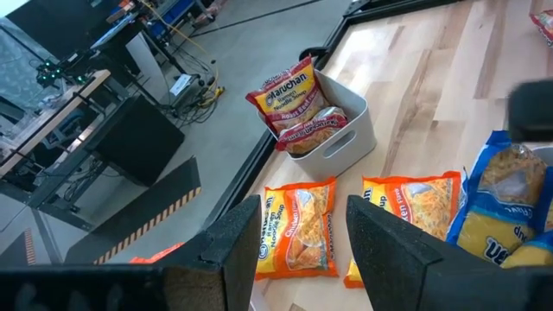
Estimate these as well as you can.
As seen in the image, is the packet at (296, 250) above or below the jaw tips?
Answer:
below
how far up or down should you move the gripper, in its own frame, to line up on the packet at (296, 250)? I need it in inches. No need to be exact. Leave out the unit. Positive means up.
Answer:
-7
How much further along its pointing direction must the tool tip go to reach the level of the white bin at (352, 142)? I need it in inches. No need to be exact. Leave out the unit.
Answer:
12
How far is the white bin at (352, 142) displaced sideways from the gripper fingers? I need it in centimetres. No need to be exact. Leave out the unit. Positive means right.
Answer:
10
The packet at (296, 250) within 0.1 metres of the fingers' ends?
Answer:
no
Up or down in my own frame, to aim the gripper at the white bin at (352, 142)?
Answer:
down
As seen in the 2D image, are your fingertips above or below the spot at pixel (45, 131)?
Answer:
below
